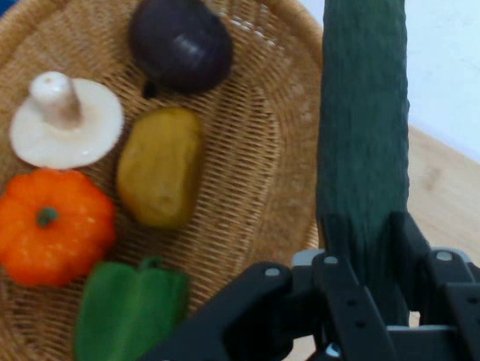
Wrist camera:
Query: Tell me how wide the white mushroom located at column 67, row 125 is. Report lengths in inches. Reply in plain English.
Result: The estimated width of the white mushroom located at column 67, row 125 is 3.0 inches.
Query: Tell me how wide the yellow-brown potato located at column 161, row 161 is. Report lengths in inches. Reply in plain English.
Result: The estimated width of the yellow-brown potato located at column 161, row 161 is 2.2 inches.
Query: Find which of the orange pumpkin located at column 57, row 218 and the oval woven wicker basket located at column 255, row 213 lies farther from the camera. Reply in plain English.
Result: Measured from the camera, the farther of the orange pumpkin located at column 57, row 218 and the oval woven wicker basket located at column 255, row 213 is the oval woven wicker basket.
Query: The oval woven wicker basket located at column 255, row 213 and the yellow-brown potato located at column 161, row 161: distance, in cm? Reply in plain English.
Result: Between the oval woven wicker basket located at column 255, row 213 and the yellow-brown potato located at column 161, row 161, the distance is 8.8 centimetres.
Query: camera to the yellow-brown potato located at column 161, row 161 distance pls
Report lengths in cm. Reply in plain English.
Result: Looking through the camera, the yellow-brown potato located at column 161, row 161 is about 37.5 centimetres away.
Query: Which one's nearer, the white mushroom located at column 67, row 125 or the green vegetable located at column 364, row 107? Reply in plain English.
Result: The white mushroom located at column 67, row 125 and the green vegetable located at column 364, row 107 differ in depth, and the closer of them is the green vegetable.
